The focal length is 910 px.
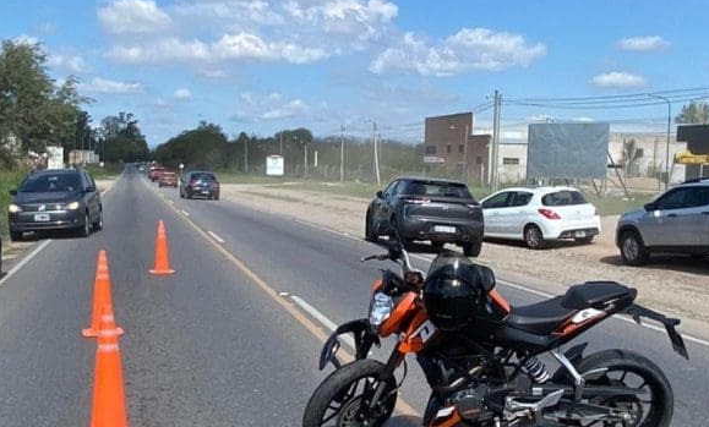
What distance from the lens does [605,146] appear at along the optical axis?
48.9 m

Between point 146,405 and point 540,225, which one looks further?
point 540,225

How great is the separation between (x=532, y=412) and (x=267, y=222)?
25189 millimetres

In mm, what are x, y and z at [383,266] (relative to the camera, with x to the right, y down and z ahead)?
(509, 915, 15904)

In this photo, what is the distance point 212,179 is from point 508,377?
47369 mm

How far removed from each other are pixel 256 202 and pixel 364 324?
43.2m

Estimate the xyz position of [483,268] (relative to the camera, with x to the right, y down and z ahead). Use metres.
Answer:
(0.76, 0.33, 5.43)

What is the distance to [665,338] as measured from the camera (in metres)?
10.0

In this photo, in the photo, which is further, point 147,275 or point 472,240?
point 472,240

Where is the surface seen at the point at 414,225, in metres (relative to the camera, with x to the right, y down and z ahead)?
(1.27, 0.26, 19.43)

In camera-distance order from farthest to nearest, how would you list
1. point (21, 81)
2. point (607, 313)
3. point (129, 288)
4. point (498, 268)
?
point (21, 81)
point (498, 268)
point (129, 288)
point (607, 313)

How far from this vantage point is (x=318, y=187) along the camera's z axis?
7435 centimetres

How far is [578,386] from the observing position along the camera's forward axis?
5.56m

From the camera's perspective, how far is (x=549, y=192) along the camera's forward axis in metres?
22.8

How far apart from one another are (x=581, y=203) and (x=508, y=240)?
2.68m

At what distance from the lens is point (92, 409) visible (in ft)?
20.0

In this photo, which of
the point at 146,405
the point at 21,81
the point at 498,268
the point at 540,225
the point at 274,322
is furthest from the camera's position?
the point at 21,81

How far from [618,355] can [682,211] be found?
12422mm

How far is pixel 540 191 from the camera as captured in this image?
2301cm

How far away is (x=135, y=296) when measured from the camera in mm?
12159

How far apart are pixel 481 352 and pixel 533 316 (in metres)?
0.38

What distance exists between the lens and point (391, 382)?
555cm

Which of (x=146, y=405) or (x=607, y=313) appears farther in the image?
(x=146, y=405)
